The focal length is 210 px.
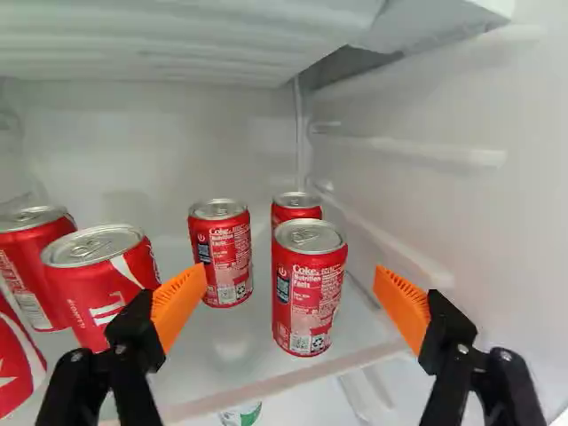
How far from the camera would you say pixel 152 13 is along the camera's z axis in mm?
100

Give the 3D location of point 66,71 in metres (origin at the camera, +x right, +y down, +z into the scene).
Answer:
(-0.229, -0.152, 0.201)

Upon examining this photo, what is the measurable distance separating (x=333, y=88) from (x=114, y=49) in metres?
0.22

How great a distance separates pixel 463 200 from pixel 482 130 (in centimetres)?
4.2

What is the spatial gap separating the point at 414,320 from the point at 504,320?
52 millimetres

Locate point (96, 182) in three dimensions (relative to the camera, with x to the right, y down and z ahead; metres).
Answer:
(-0.274, -0.056, 0.289)

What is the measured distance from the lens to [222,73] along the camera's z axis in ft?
0.73

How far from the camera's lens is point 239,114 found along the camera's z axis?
1.023ft

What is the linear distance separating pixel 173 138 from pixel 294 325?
0.30m

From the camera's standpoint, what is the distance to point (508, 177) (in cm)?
11.2

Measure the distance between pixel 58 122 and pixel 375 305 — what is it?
0.44 meters

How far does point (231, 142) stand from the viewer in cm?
32.3

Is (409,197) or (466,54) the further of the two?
(409,197)

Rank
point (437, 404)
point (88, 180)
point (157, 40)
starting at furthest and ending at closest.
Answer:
point (88, 180)
point (157, 40)
point (437, 404)

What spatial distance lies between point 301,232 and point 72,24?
0.18 metres

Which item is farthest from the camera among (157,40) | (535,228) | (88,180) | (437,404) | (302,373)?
(88,180)

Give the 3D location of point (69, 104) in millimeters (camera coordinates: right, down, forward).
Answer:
(-278, -147, 252)

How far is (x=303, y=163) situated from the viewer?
362 millimetres

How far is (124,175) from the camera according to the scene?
0.972 ft

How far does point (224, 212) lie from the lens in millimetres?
197

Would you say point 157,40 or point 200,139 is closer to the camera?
point 157,40

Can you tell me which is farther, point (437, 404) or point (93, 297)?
point (93, 297)

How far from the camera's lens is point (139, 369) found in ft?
0.30
